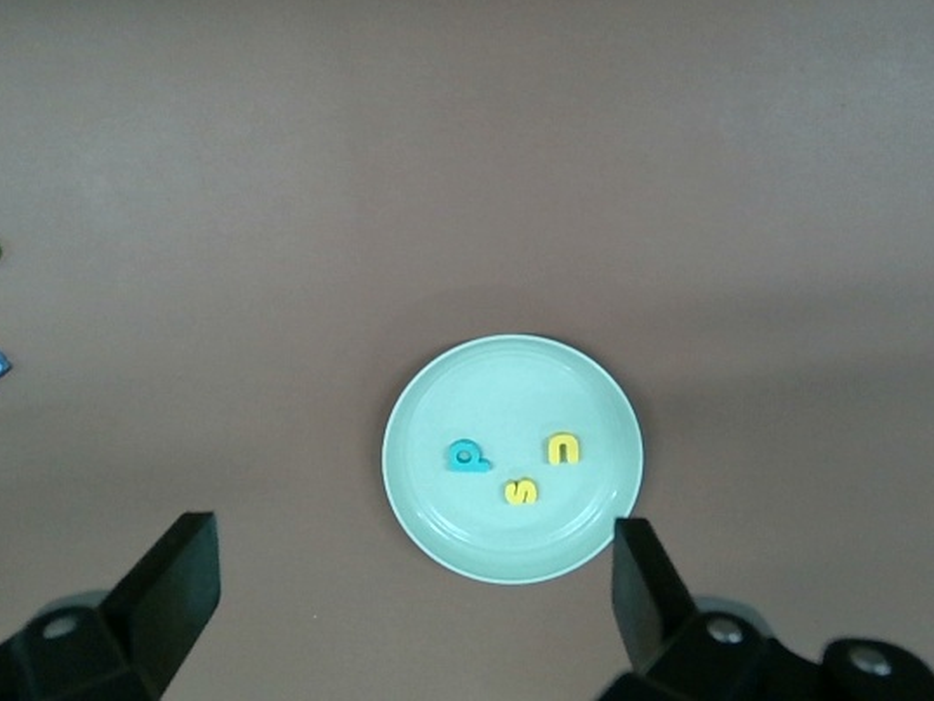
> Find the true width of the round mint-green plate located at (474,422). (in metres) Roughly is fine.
Around 0.20 metres across.
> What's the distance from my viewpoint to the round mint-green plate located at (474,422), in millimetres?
I'd say 527 millimetres.
